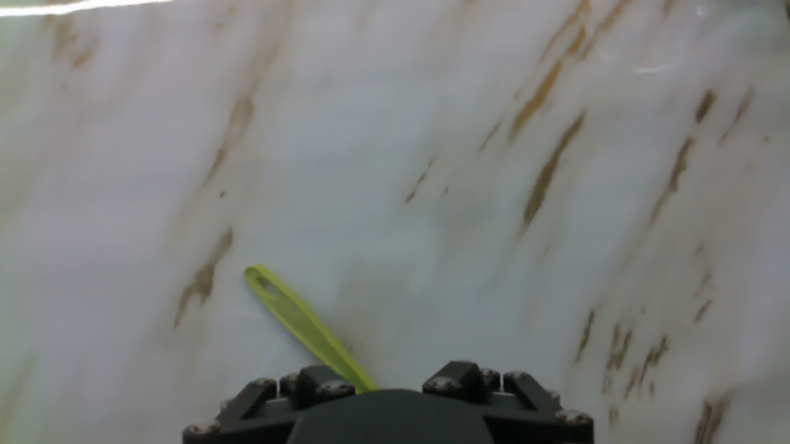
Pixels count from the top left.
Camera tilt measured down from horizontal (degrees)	85
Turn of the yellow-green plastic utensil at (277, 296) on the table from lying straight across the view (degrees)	44
